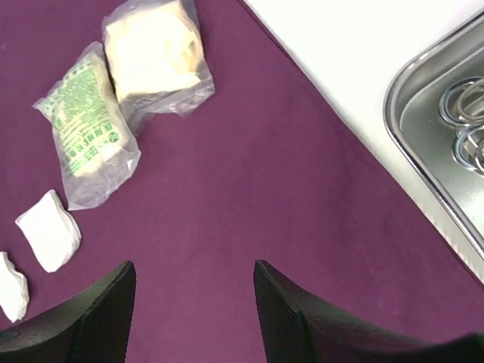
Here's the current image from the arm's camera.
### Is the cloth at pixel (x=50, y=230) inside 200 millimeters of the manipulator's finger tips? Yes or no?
no

